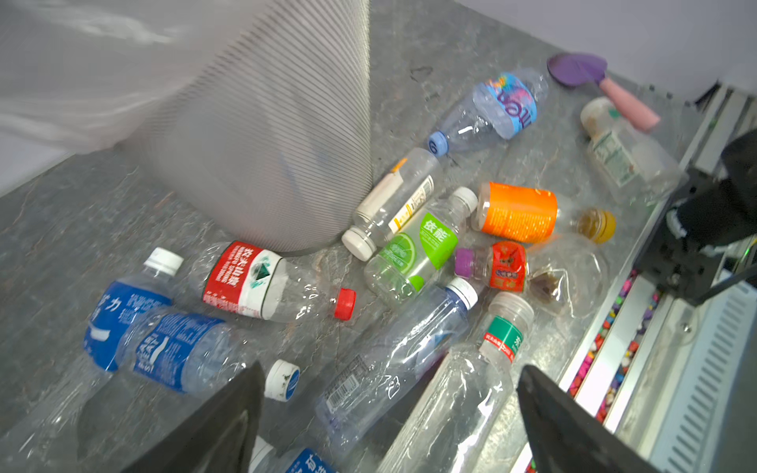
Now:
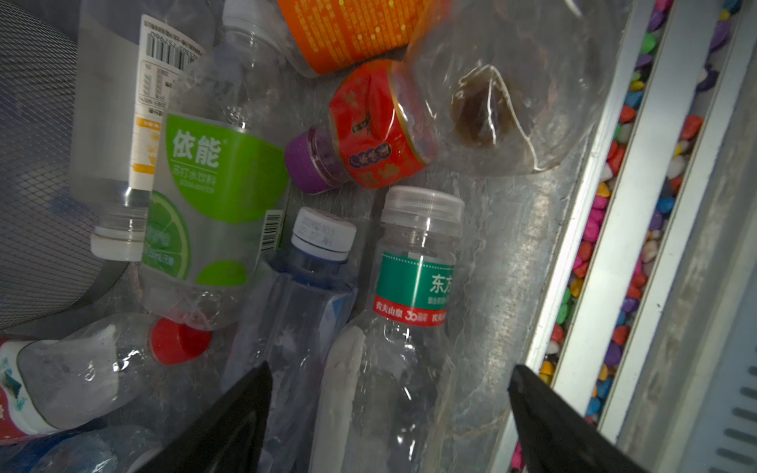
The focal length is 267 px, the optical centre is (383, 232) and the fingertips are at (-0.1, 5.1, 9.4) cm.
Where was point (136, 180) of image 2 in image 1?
[392, 224]
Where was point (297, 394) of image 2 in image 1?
[423, 362]
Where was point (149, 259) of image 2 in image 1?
[388, 257]
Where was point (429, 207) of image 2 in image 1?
[521, 306]
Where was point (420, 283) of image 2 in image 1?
[508, 336]
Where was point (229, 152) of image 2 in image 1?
[448, 239]
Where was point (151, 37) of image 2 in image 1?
[426, 183]
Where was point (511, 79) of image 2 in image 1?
[570, 278]
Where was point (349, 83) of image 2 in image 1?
[505, 244]
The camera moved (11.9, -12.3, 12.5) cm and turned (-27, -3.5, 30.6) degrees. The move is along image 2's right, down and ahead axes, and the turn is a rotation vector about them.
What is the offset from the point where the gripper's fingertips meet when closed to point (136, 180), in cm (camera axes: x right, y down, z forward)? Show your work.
In image 1: (392, 224)
Lens distortion: small
With the camera's turn undone = (392, 224) rotated by (27, 3.5, -30.6) degrees = (368, 83)
Shift in x = 368 - 136 = 232 px
Pixels from centre = 368 - 383 = -15 px
Depth = (focal length * move right - pixels from centre * move ahead) / shift = (267 * 11.9 - (-15) * 12.5) / 232 = (3177.3 - (-187.5)) / 232 = 3364.8 / 232 = 14.5 cm
Right of the camera ≈ -13.5 cm
Down from the camera ≈ -2.7 cm
Offset = (right, down, depth) - fingertips = (-13.5, -2.7, 14.5) - (-0.1, 5.1, 9.4) = (-13.4, -7.8, 5.1) cm
If I closed now, would that point be between the fingertips? no
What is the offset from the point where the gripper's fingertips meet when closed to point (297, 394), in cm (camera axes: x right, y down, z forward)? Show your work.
In image 1: (423, 362)
Lens distortion: small
With the camera's turn undone = (423, 362) rotated by (27, 3.5, -30.6) degrees = (460, 194)
Shift in y = 194 - 394 = -200 px
Pixels from centre = 194 - 232 = -38 px
Depth = (focal length * move down - pixels from centre * move ahead) / shift = (267 * (-12.3) - (-38) * 12.5) / (-200) = (-3284.1 - (-475)) / (-200) = -2809.1 / (-200) = 14.0 cm
Right of the camera ≈ -4.5 cm
Down from the camera ≈ 8.0 cm
Offset = (right, down, depth) - fingertips = (-4.5, 8.0, 14.0) - (-0.1, 5.1, 9.4) = (-4.4, 2.9, 4.6) cm
If I closed now, would that point be between the fingertips? no
